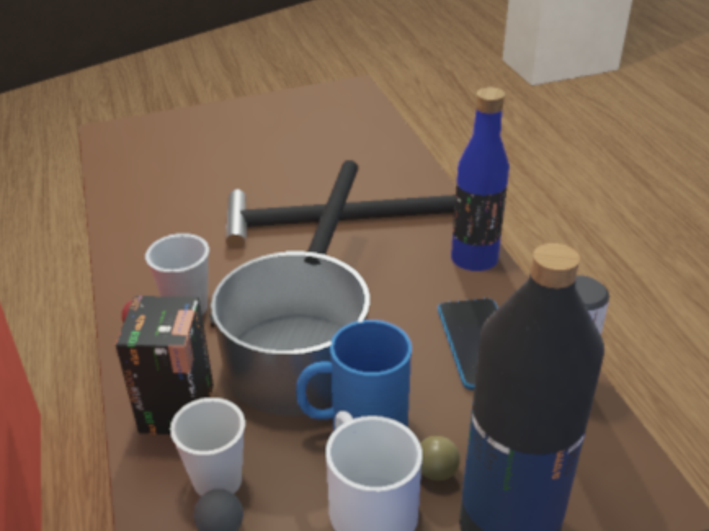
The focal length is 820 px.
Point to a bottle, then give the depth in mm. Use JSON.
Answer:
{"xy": [481, 188], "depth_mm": 1006}

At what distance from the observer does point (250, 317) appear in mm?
985

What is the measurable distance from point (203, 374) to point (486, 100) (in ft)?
1.437

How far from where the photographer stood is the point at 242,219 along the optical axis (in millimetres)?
1144

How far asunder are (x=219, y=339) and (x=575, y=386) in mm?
400

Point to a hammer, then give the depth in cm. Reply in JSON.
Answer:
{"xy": [312, 213], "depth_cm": 115.7}

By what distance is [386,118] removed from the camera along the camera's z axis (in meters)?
1.415

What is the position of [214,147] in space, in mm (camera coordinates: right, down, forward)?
(-231, -195, 1352)

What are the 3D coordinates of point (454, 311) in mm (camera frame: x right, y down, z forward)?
(118, 55, 1007)

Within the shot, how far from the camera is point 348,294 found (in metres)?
0.954

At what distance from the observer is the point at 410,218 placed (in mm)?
1179

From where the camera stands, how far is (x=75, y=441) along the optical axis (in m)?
1.744

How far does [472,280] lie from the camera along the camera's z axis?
3.500 feet

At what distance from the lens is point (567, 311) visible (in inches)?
23.42

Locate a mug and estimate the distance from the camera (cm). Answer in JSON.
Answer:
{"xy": [358, 388], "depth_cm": 78.6}

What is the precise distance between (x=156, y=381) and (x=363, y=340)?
0.215 meters
